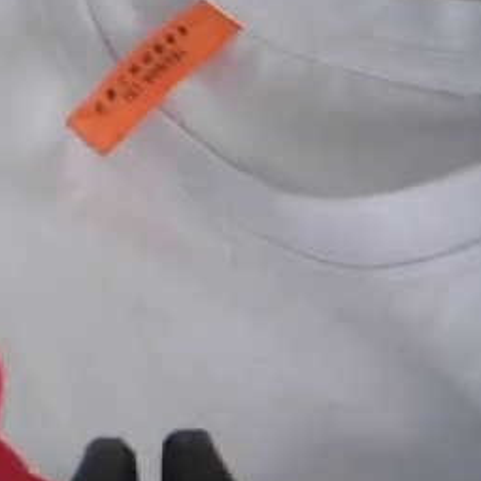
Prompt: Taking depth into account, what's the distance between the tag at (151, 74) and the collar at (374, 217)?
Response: 6.8 cm

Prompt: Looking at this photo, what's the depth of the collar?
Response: 21.3 cm

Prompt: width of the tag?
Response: 1.5 cm

